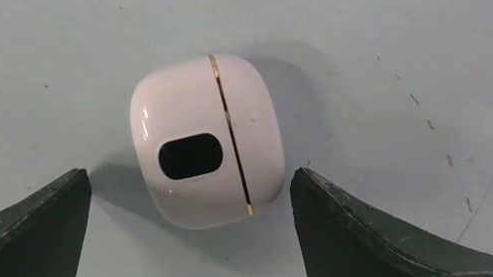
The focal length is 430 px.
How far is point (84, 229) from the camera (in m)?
0.145
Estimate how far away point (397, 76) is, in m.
0.148
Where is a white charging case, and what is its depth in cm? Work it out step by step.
Position in the image: (207, 140)
Endpoints: (186, 61), (230, 222)
Size in the image = √((230 − 186)² + (222 − 61)²) = 167 px
Physical size ≈ 5.1 cm
Distance = focal length × physical size ÷ size in the image = 430 × 5.1 ÷ 167 = 13.1 cm
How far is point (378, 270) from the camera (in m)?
0.082
